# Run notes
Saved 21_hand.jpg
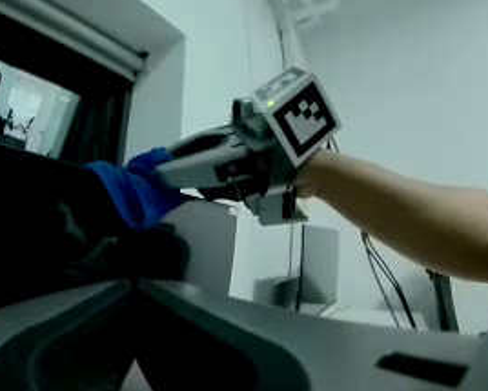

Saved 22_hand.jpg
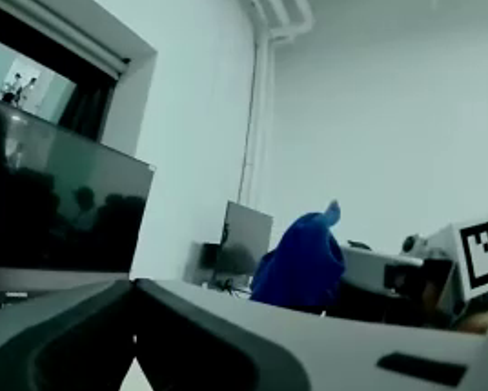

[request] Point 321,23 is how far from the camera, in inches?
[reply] ~91.1 inches
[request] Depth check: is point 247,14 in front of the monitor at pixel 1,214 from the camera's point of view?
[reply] no
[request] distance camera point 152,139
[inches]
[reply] ~41.1 inches
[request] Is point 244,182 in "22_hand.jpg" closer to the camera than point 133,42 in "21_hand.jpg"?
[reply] no
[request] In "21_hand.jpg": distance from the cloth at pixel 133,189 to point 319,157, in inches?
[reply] ~7.5 inches
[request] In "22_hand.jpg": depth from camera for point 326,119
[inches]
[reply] ~86.3 inches
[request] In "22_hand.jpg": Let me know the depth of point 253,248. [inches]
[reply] ~62.5 inches
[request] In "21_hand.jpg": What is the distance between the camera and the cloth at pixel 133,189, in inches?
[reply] ~9.4 inches
